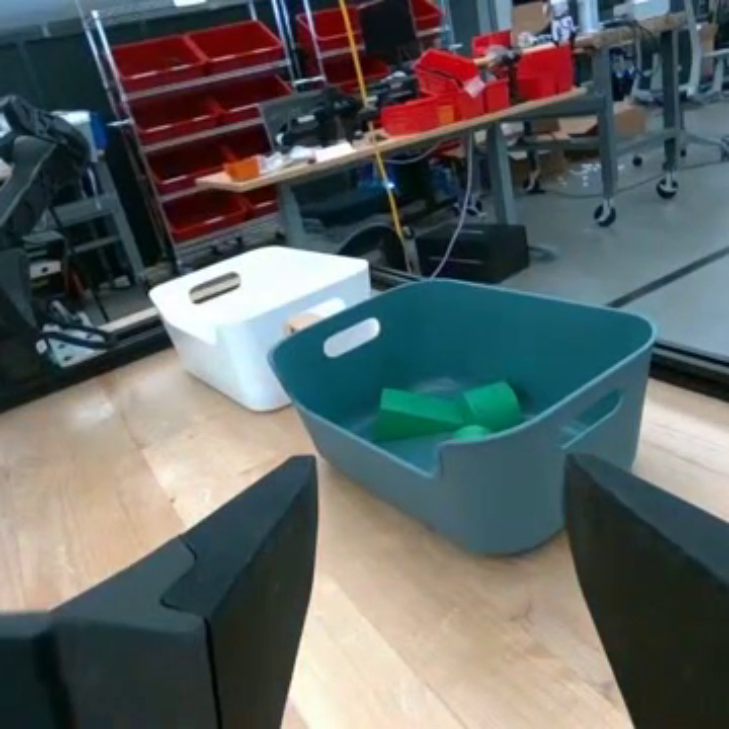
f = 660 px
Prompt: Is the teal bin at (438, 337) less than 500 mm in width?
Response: Yes.

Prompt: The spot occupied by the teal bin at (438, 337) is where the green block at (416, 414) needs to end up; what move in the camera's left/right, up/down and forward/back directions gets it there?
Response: Right by 18 mm; up by 51 mm; forward by 43 mm.

